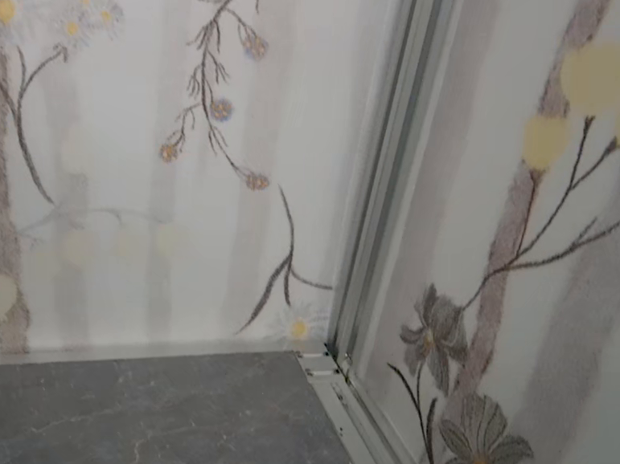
1. Need to know the nearer one: the surface at column 515, row 198 or the surface at column 210, row 372.
the surface at column 515, row 198
2. How far away does the surface at column 471, row 116 sit from the point where this was shot, in cm?
51.6 cm
3. What is the depth value of the surface at column 59, row 185, in cm?
50.3 cm
4. Depth to the surface at column 118, row 241, please. I need it in cm.
54.8 cm
5. From this vantage point, how far off is the surface at column 309, row 1, in cm?
53.2 cm
6. Checking: how far is the surface at column 210, row 372 from the surface at column 59, row 185, in cm?
24.0 cm
7. Determine the distance from the surface at column 118, row 241 to the surface at column 27, row 250. I need it in cm.
9.5 cm
